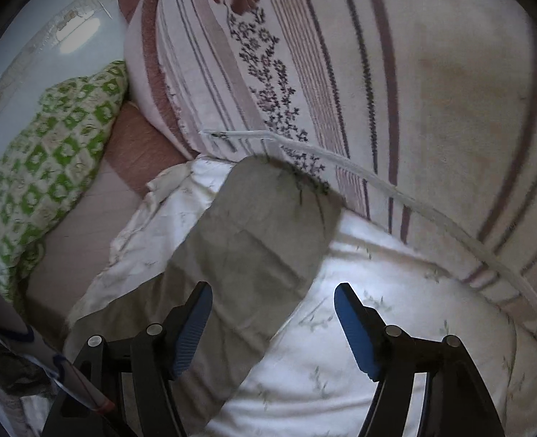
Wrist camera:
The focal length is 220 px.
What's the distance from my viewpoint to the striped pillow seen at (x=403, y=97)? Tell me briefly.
Close to 7.5cm.
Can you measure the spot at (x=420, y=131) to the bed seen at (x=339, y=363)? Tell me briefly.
Approximately 16.0cm.
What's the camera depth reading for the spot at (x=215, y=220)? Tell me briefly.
Close to 22.3cm.
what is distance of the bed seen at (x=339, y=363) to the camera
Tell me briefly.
That's 13.4cm.
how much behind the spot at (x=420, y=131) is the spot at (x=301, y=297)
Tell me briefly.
My estimate is 8.9cm.
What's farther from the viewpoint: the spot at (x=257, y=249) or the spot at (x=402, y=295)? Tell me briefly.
The more distant is the spot at (x=257, y=249).
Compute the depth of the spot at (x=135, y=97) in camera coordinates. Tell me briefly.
It's roughly 32.0cm from the lens.
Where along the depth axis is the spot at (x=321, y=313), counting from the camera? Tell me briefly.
Somewhere near 16.1cm.
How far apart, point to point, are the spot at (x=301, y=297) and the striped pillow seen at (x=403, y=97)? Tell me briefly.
That's roughly 15.5cm.
